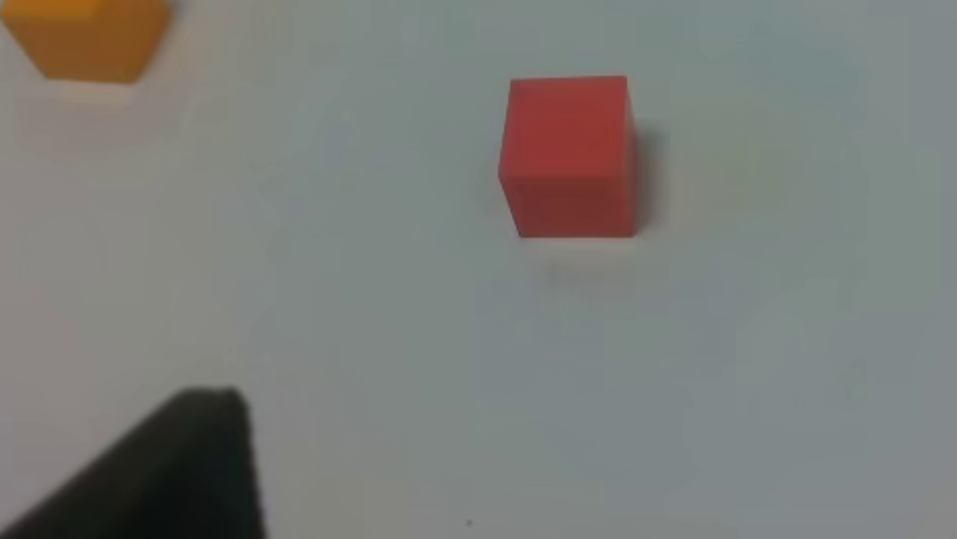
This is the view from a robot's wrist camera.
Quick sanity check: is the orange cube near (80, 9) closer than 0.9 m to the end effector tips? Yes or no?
yes
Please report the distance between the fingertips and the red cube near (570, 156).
approx. 0.28 m
